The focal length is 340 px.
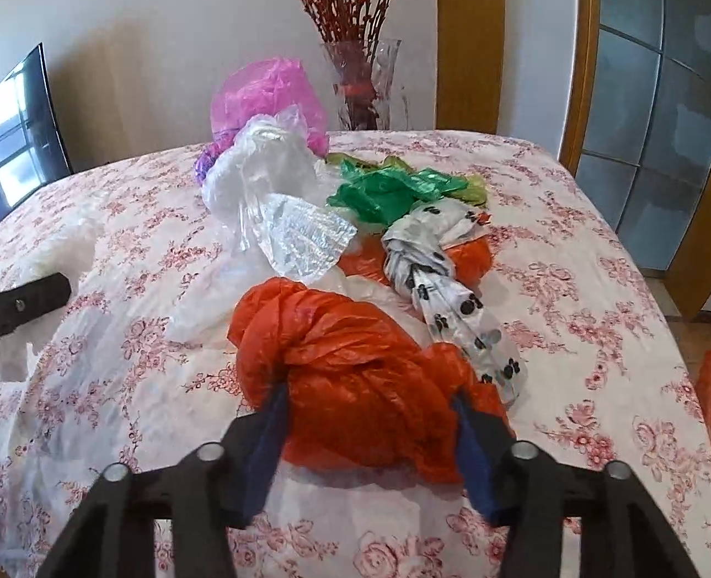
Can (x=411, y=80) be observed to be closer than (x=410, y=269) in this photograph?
No

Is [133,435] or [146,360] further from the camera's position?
[146,360]

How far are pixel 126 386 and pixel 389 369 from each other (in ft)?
0.507

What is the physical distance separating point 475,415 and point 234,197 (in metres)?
0.166

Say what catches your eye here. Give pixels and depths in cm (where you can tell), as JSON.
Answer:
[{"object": "green bag", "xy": [398, 190], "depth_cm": 19.7}, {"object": "orange plastic bag", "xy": [348, 369], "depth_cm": 11.0}, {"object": "dark TV screen", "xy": [12, 148]}, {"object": "pink bag", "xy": [268, 96], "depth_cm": 29.1}]

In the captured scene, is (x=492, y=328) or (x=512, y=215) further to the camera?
(x=512, y=215)

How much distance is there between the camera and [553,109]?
2.281ft

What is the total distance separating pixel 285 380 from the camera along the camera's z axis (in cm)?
11.9

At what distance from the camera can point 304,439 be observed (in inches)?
4.44

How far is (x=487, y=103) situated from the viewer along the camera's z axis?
72.1 centimetres

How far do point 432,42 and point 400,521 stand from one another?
0.892 m

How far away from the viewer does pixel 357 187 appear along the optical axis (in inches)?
7.33

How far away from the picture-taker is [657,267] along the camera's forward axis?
1.222m

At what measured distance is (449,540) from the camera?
9.9 cm

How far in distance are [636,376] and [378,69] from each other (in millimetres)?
555

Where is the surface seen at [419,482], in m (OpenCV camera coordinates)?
(0.025, 0.078, 0.119)

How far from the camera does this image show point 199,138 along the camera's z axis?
2.981 feet

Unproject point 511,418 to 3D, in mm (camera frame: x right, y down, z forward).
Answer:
(71, 59, 136)
